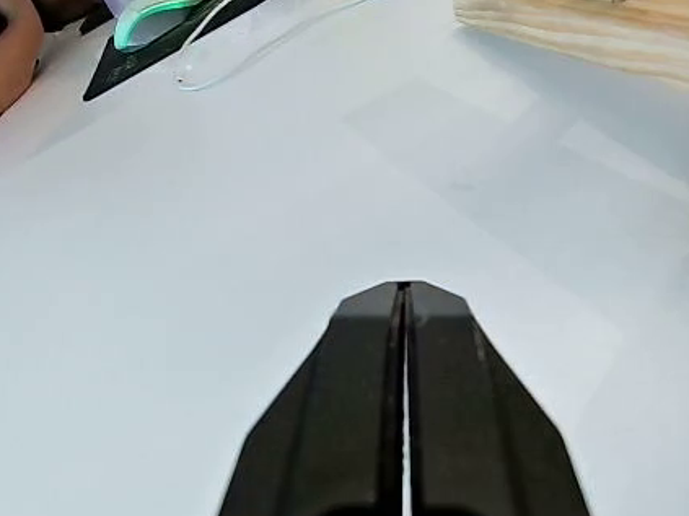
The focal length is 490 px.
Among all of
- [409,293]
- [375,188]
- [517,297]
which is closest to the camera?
[409,293]

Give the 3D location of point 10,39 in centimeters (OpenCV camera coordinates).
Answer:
(-47.8, -31.5, 77.5)

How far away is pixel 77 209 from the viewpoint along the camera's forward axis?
0.352 m

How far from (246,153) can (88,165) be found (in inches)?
6.97

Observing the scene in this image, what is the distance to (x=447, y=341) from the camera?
73 millimetres

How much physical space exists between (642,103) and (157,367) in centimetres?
21.3

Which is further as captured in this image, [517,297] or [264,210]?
[264,210]

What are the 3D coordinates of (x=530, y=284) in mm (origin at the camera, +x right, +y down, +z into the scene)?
(57, 8, 146)

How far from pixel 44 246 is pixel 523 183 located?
29.8cm

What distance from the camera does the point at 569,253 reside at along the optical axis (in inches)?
5.80

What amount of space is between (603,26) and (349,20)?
23.7 centimetres

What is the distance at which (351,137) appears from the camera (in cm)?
25.7

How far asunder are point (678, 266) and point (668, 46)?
74mm

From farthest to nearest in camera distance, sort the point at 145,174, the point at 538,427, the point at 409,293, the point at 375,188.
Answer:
the point at 145,174
the point at 375,188
the point at 409,293
the point at 538,427

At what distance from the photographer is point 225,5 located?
1.920 feet

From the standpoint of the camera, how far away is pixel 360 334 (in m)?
0.076

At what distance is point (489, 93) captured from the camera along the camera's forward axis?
0.227m

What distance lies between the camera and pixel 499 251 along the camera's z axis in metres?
0.161

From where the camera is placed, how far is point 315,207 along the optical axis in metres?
0.229

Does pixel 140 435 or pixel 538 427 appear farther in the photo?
pixel 140 435

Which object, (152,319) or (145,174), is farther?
(145,174)

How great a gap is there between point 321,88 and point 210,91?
126 millimetres

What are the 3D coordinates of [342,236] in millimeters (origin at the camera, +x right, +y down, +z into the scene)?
(0, -9, 206)
